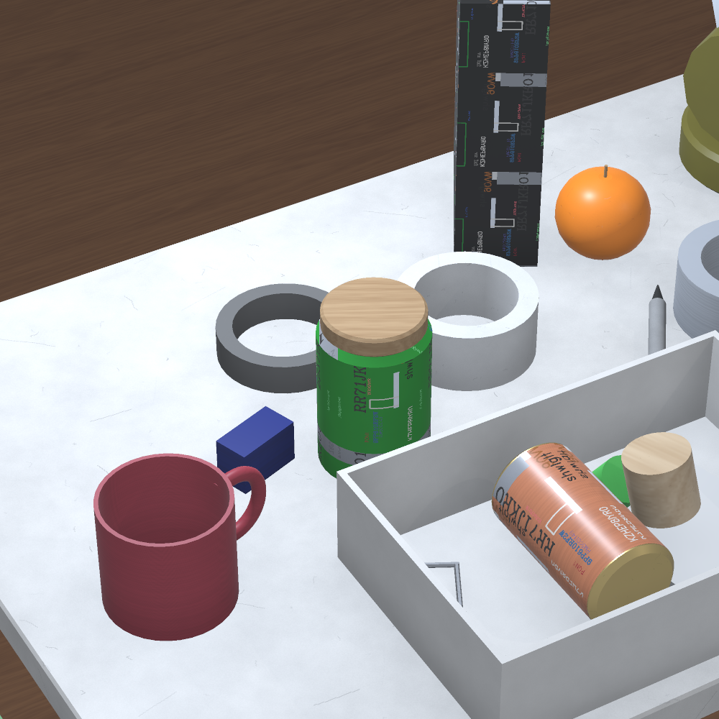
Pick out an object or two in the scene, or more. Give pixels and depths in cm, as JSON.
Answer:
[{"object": "box", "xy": [500, 126], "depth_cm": 183.1}, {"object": "jar", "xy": [372, 371], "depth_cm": 163.7}]

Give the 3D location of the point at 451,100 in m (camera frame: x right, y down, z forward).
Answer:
(0.130, -0.365, 3.513)

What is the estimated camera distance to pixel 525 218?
6.173ft

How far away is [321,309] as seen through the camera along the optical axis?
5.427ft

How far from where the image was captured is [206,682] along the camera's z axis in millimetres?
1565

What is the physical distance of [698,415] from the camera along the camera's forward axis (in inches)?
69.26

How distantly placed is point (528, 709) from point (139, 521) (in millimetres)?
297

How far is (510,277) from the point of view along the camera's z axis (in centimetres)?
181.9

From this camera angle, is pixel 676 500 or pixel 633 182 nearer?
pixel 676 500

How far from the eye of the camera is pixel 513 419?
1661 mm

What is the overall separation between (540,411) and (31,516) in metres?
0.350

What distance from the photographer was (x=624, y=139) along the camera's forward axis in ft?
6.719

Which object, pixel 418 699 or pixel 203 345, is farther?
pixel 203 345

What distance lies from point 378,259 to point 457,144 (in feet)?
0.413

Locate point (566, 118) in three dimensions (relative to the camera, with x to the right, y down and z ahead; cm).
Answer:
(17.2, -20.0, 207.3)

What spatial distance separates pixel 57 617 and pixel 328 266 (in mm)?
420

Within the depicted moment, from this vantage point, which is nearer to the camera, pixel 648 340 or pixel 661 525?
pixel 661 525

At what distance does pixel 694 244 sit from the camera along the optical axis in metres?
1.850
